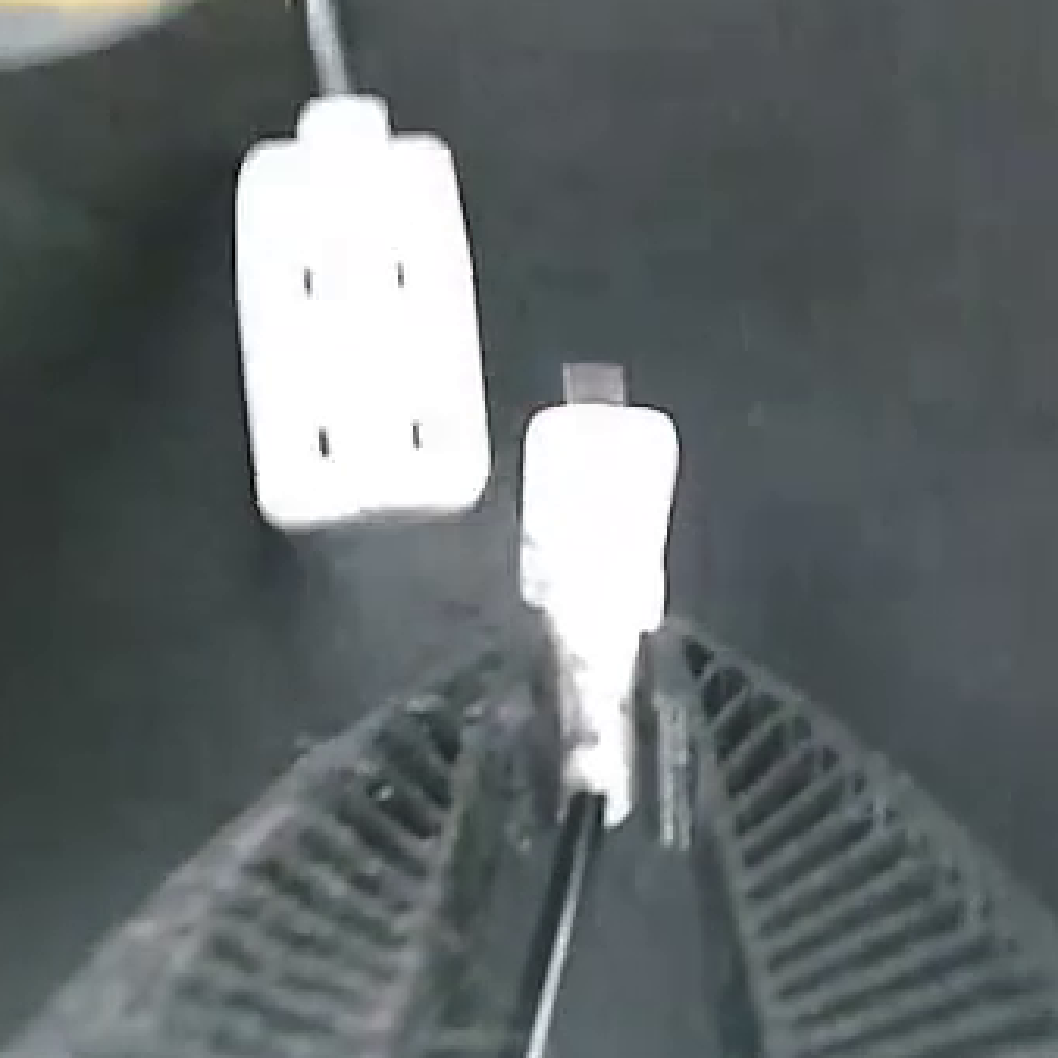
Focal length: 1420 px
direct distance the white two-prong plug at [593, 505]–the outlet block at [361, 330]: 0.07 meters
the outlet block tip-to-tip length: 0.06 meters
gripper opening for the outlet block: 0.03 meters
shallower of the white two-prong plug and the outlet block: the white two-prong plug
